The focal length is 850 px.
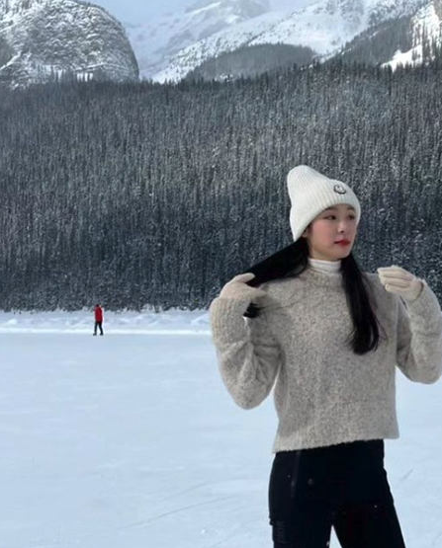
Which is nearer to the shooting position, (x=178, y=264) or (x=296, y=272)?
(x=296, y=272)

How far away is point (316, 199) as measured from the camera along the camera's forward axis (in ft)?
8.09

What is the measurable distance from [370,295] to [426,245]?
64.9m

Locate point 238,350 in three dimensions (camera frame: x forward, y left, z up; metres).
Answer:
(2.38, -0.05, -0.21)

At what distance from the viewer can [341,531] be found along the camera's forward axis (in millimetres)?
2438

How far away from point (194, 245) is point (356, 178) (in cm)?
1618

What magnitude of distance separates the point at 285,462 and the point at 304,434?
0.10 metres

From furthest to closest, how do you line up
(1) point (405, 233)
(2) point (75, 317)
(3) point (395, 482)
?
(1) point (405, 233) > (2) point (75, 317) > (3) point (395, 482)

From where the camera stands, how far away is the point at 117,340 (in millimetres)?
31893

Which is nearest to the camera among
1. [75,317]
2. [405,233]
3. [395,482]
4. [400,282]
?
[400,282]

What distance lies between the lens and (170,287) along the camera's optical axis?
261 feet

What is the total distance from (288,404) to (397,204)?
7072 cm

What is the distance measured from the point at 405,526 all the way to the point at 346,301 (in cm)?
339

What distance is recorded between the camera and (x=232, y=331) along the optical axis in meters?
2.37

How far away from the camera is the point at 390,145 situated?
79854mm

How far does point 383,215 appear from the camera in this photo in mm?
71466

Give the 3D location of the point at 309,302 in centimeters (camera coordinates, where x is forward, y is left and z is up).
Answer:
(246, -26, -8)

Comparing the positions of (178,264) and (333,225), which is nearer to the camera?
(333,225)

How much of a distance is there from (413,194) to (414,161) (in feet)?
18.0

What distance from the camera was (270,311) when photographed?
2.48 meters

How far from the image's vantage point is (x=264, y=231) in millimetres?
78000

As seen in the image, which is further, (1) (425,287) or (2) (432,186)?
(2) (432,186)

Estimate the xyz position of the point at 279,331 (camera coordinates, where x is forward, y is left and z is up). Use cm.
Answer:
(247, -17, -17)
